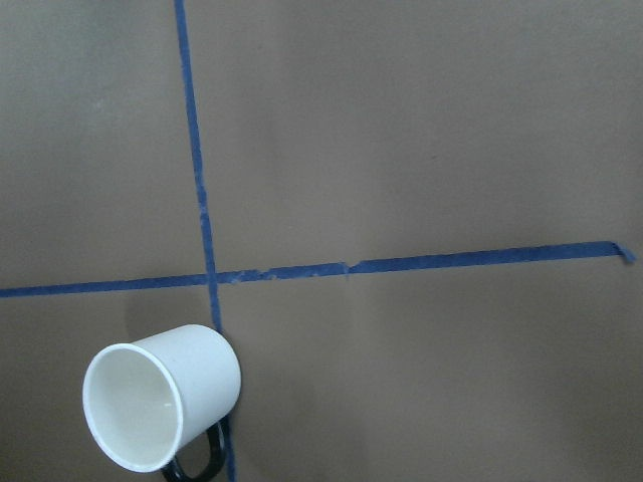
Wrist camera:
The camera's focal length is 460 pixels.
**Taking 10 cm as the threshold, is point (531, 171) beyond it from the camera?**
Yes.

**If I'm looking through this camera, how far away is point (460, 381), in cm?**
33.4 cm.

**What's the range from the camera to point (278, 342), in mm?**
386 mm.

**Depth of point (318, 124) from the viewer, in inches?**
14.3 in.

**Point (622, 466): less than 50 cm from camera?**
Yes.

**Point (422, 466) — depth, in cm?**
34.8 cm.

